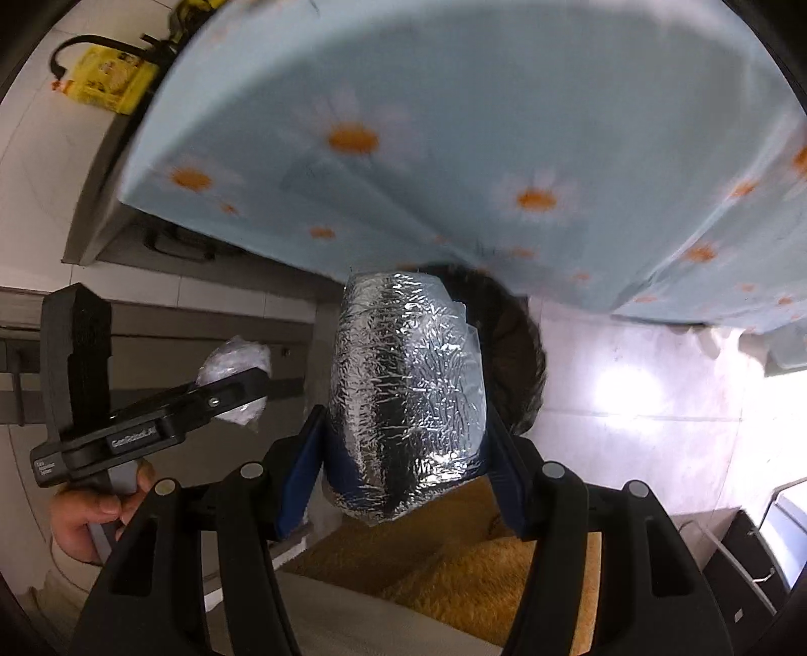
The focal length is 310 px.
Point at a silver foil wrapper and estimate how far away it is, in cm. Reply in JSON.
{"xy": [407, 388], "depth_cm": 9.1}
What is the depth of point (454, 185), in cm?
14.3
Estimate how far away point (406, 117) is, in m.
0.091
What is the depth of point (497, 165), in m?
0.116
